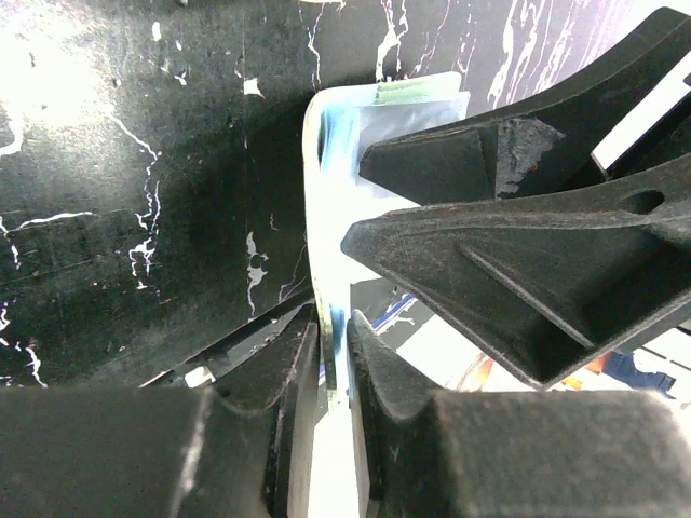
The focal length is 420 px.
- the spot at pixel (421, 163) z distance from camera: 17.2 cm
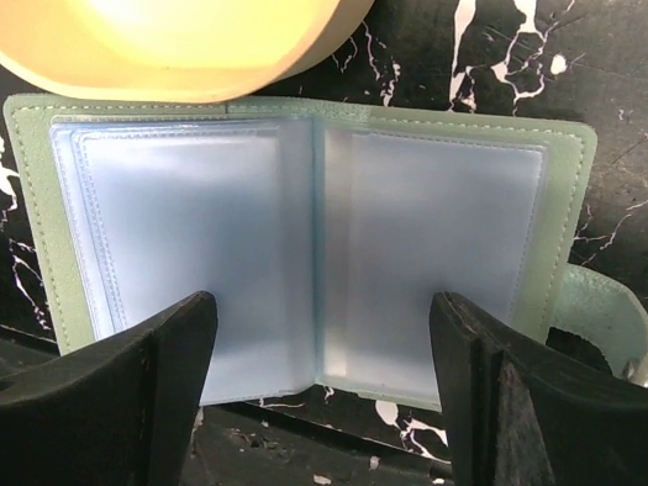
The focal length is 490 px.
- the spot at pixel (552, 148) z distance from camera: 12.4 cm
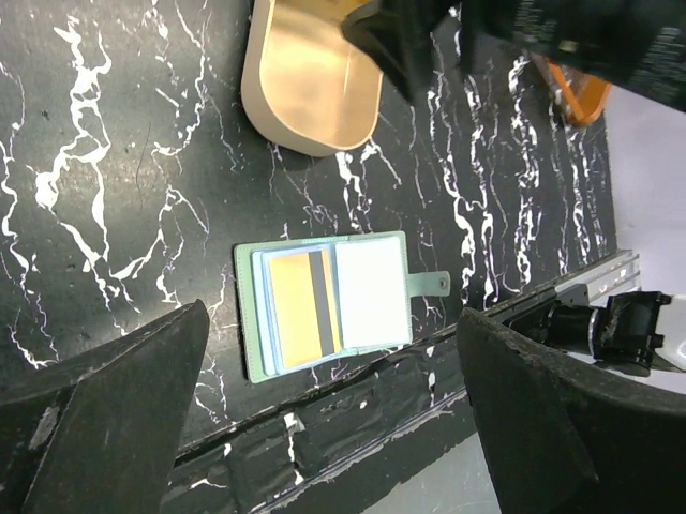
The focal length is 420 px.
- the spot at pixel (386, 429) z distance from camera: 40.0 cm
